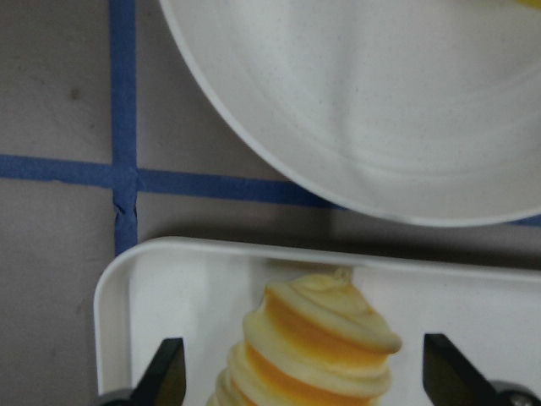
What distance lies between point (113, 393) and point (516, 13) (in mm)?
226

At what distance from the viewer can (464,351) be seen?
7.01 inches

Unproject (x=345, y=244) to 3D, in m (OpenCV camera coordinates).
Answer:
(0.031, 0.017, 0.167)

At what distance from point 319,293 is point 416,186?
0.176 ft

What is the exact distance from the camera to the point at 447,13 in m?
0.136

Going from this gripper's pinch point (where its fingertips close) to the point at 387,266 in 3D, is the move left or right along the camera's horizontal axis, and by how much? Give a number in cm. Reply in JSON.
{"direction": "right", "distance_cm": 3.4}

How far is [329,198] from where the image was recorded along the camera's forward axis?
0.431 feet

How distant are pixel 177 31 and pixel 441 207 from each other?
104 millimetres

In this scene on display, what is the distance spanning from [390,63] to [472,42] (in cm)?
2.9

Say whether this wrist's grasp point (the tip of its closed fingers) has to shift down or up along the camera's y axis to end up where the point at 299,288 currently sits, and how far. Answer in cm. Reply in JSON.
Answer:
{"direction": "up", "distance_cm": 2.5}

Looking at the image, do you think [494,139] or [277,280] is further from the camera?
[277,280]

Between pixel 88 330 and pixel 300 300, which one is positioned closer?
pixel 300 300

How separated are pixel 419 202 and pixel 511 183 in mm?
33

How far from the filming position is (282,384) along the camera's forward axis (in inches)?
5.48

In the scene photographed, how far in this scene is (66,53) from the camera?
0.483 feet

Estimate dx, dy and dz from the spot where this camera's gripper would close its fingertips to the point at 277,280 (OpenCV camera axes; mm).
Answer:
(-10, -25, 9)

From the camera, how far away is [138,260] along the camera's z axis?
0.166m

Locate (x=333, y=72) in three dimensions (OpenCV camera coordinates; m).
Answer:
(0.022, -0.048, 0.142)

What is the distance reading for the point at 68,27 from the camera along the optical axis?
0.145 m

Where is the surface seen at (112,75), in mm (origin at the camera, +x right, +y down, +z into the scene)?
(-61, -49, 149)

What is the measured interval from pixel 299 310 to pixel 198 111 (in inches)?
3.34

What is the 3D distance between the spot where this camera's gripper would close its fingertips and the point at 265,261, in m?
0.037

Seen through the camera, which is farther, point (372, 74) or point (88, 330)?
point (88, 330)

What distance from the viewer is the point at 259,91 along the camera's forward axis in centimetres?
13.7

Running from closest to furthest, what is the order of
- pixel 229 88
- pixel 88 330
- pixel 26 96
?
1. pixel 229 88
2. pixel 26 96
3. pixel 88 330

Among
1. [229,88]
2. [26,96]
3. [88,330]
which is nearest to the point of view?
[229,88]

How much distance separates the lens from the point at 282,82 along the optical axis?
141 mm
